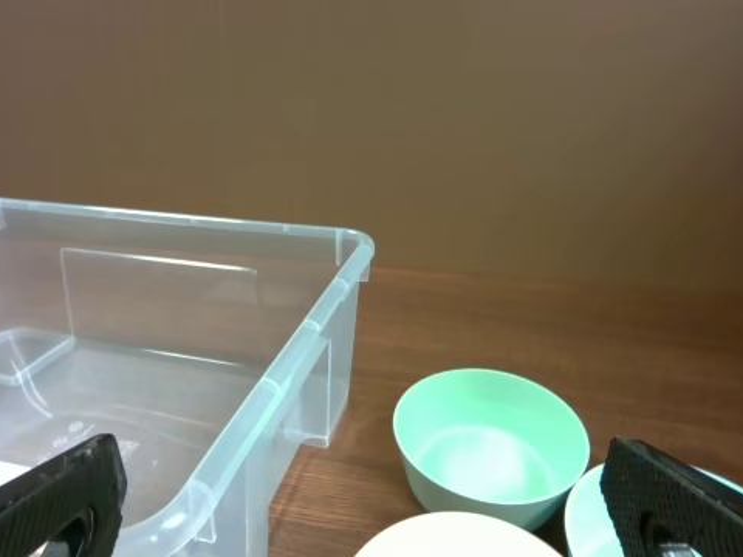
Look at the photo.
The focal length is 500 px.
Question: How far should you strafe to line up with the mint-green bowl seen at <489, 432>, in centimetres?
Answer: Right by 8.1cm

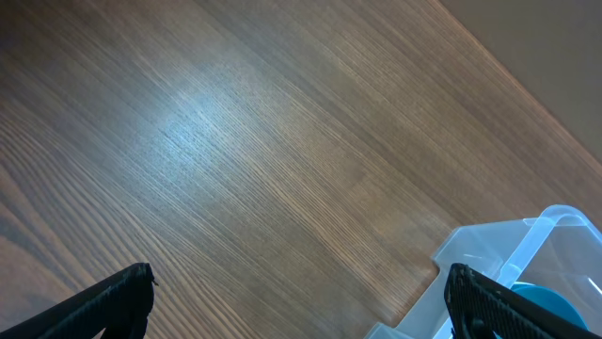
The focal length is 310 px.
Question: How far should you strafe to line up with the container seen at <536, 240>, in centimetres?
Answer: Right by 20.3cm

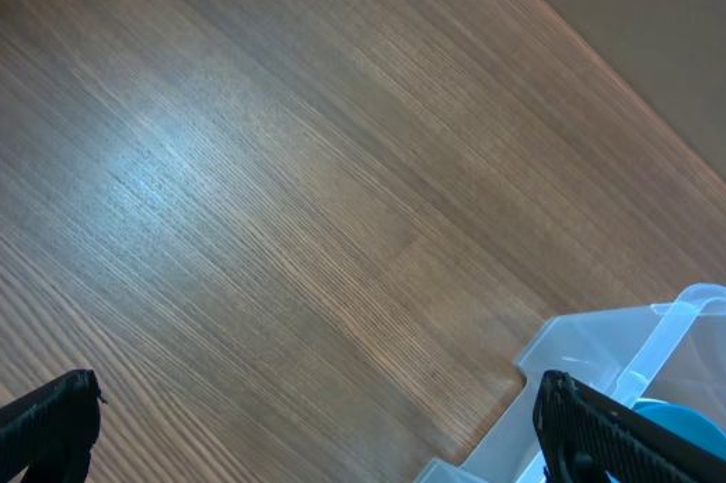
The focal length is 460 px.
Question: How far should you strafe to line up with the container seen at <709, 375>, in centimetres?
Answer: Right by 27.7cm

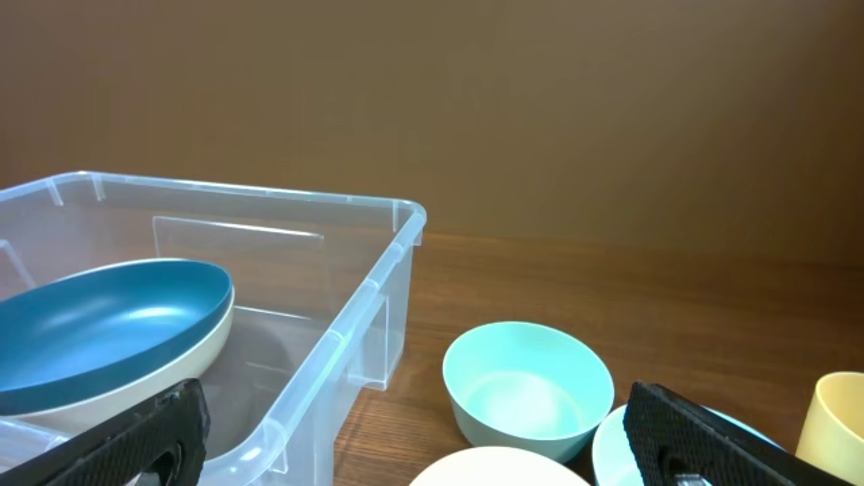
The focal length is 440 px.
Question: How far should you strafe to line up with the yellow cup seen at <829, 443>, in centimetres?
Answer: Right by 21.7cm

